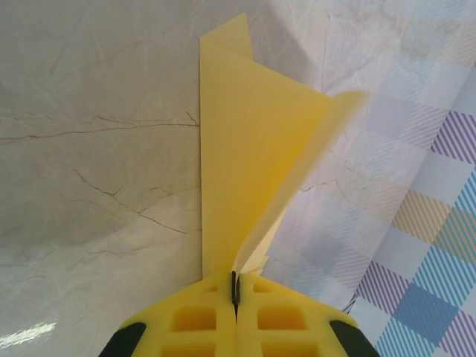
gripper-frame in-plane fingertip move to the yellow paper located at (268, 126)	0.6in to the right, 1.5in up
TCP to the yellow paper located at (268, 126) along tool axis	2.3in
